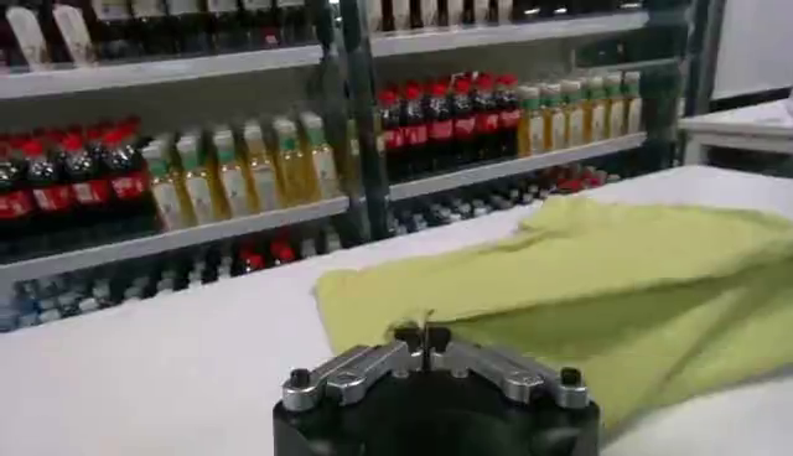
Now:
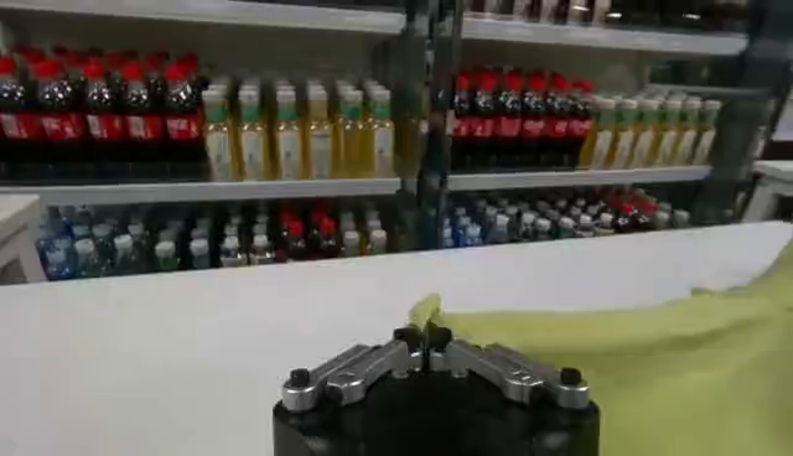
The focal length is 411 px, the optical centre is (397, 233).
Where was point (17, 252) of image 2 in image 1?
out of view
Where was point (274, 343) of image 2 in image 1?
[189, 351]
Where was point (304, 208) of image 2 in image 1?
[265, 243]
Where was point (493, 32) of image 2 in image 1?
[407, 47]
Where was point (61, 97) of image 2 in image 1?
[5, 178]
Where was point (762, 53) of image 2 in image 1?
[664, 21]
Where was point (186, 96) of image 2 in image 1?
[127, 156]
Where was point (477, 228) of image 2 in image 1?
hidden
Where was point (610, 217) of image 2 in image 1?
hidden
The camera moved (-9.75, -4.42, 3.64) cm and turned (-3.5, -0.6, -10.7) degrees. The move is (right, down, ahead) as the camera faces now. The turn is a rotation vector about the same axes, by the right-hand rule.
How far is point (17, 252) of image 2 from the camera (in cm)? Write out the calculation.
Same point in image 1: out of view, so can't triangulate
Depth ≈ 59.3 cm
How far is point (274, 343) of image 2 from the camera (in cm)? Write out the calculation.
Same point in image 1: (189, 351)
Lens distortion: small
With the camera's turn undone = (189, 351) rotated by (3.5, 0.6, 10.7) degrees = (181, 285)
Parallax in x = 181 − 274 = -93 px
Pixels from centre = 181 − 397 = -216 px
Depth = (focal length × move right − pixels from centre × move ahead) ÷ parallax = (411 × (-9.75) − (-216) × 3.64) ÷ (-93) = (-4007.25 − (-786.24)) ÷ (-93) = -3221.01 ÷ (-93) = 34.6 cm
